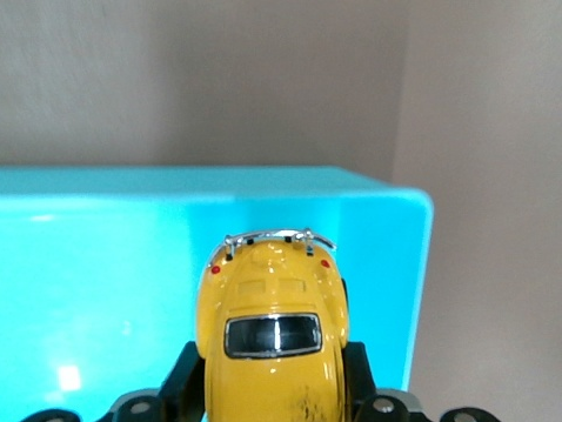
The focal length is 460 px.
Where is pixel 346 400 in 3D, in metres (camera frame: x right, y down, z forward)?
(0.019, 0.055, 0.133)

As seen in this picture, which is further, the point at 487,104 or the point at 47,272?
the point at 487,104

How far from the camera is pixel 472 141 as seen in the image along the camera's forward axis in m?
0.35

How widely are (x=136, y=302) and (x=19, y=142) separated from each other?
0.12 m

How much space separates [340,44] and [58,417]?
262 millimetres

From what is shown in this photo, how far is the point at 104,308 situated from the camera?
303 millimetres

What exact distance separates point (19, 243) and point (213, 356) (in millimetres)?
196

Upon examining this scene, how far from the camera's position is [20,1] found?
0.806ft

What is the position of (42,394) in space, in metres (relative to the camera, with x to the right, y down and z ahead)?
(-0.156, 0.121, 0.310)

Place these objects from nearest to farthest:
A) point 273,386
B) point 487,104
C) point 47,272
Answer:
point 273,386 → point 47,272 → point 487,104

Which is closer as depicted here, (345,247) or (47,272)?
(47,272)

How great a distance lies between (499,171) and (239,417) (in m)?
0.31

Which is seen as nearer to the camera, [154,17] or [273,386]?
[273,386]

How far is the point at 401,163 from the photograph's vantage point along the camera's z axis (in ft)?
1.10

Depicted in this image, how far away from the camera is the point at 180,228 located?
0.30 m

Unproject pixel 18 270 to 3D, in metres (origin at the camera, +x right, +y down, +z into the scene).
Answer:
(-0.158, 0.036, 0.282)

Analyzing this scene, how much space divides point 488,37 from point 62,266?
33.4cm

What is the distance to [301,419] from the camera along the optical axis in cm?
12.8

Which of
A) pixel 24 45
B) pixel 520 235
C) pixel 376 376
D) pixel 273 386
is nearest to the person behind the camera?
pixel 273 386

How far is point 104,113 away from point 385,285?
0.659 feet

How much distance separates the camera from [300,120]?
306mm

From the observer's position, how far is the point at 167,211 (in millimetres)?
295

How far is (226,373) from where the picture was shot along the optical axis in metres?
0.13
